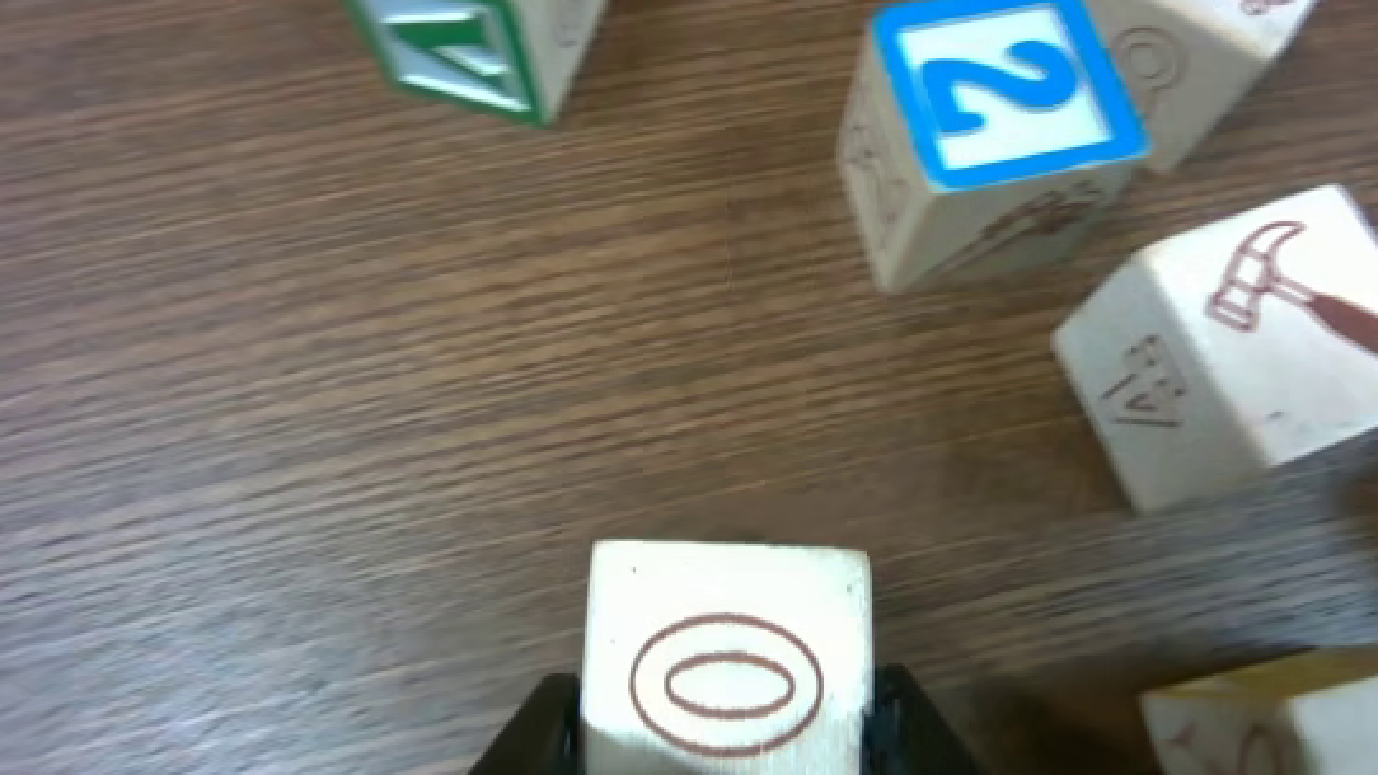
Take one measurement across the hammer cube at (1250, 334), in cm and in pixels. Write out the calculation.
Physical size ~ 3.0 cm
Edges: (1207, 226), (1299, 455)
Apparent size = sqrt((1299 - 1207)**2 + (455 - 226)**2) = 247 px
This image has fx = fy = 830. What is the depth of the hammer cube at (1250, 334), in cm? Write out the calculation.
Distance = focal length * physical size / apparent size = 830 * 3.0 / 247 = 10.1 cm
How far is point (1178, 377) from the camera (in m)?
0.103
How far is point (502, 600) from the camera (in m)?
0.120
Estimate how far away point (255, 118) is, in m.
0.143
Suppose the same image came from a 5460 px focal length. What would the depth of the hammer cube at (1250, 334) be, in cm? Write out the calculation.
Distance = focal length * physical size / apparent size = 5460 * 3.0 / 247 = 66.3 cm
